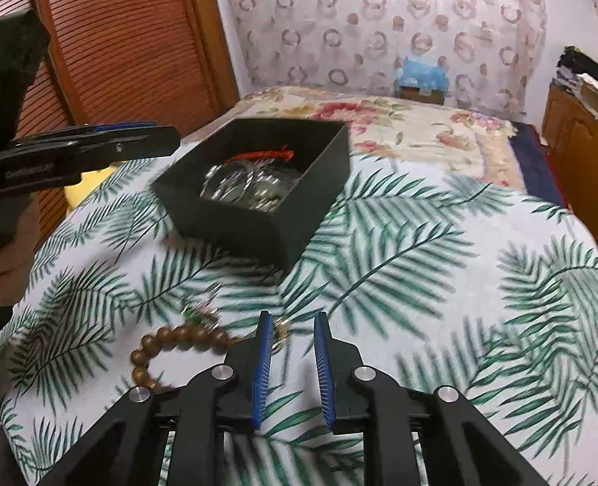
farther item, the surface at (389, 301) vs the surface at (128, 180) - The surface at (128, 180)
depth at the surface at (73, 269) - 24 centimeters
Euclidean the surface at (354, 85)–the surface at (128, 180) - 192 centimeters
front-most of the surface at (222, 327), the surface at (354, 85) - The surface at (222, 327)
